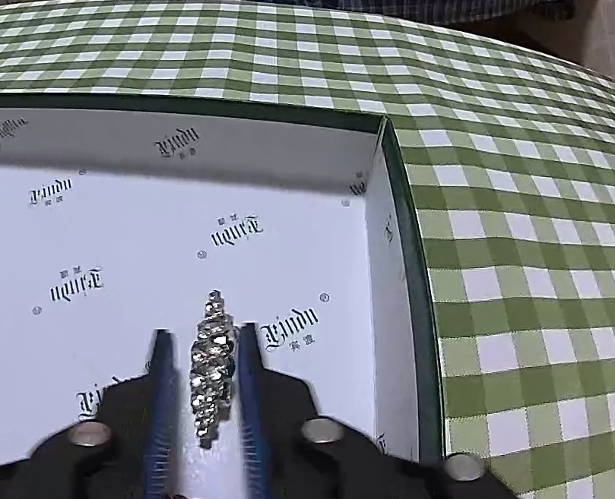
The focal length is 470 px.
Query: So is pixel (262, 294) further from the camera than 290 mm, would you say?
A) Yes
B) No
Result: B
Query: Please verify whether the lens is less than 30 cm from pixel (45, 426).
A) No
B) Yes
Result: B
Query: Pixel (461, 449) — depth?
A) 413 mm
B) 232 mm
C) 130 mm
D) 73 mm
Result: C
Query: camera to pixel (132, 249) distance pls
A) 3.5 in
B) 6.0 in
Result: B
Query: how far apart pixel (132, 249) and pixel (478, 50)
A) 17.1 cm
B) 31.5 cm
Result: B
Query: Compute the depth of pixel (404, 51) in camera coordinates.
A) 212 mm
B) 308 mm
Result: B
